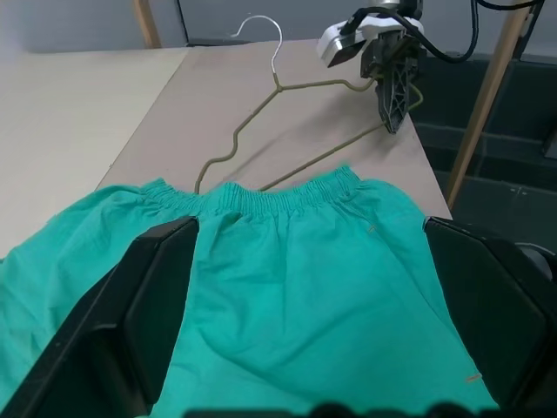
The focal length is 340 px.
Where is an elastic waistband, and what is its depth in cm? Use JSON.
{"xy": [335, 185], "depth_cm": 32.5}
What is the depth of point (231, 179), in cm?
38.0
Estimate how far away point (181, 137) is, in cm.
45.6
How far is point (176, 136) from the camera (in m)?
0.460
